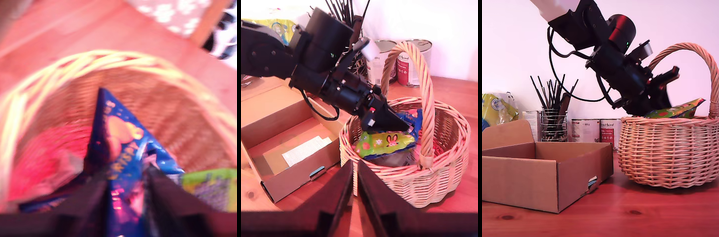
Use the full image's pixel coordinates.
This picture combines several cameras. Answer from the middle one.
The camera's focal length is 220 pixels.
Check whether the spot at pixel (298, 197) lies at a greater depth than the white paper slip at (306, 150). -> no
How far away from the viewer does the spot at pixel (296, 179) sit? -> The spot at pixel (296, 179) has a depth from the camera of 41.8 centimeters.
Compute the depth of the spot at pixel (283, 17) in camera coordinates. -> The spot at pixel (283, 17) sits 75.5 centimeters from the camera.
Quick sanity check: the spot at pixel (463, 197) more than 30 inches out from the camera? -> no
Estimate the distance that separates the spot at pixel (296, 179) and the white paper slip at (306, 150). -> Going straight from the spot at pixel (296, 179) to the white paper slip at (306, 150) covers 11.5 centimeters.
